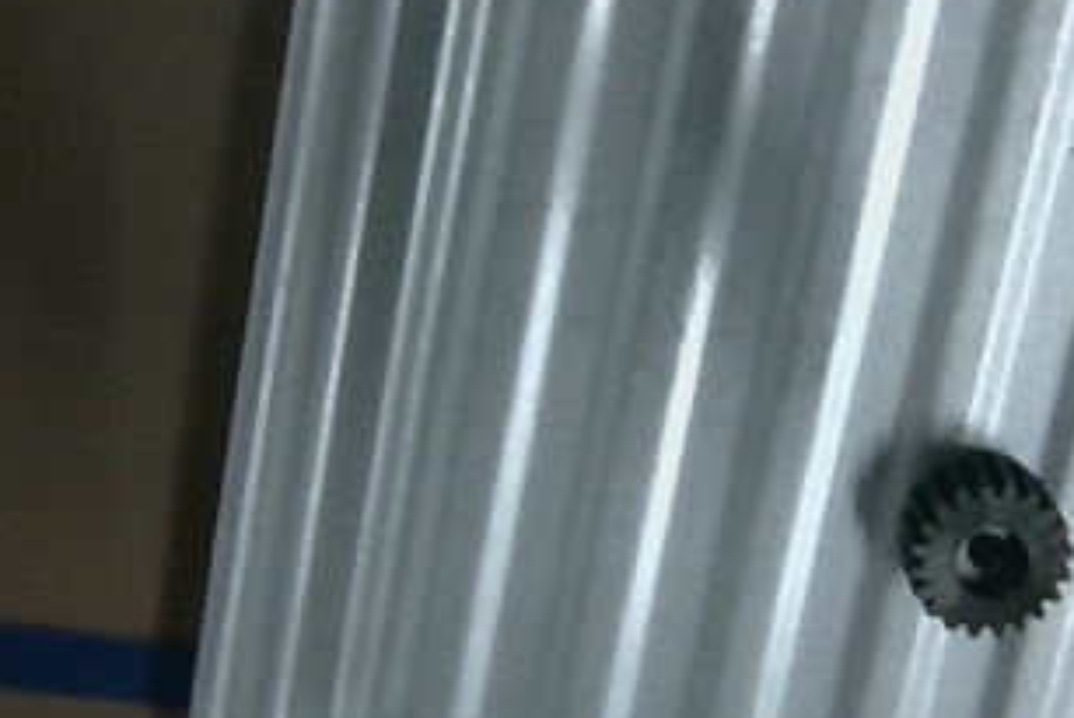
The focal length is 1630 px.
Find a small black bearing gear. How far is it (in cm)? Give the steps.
Position in the image: (984, 534)
Edges: (986, 450), (986, 628)
Apparent span = 628 - 450 = 178 px
Real span ~ 2.3 cm
Depth = focal length * real span / apparent span = 1630 * 2.3 / 178 = 21.1 cm
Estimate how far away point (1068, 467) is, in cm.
21.9
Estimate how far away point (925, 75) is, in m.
0.207
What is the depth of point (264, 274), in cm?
20.3
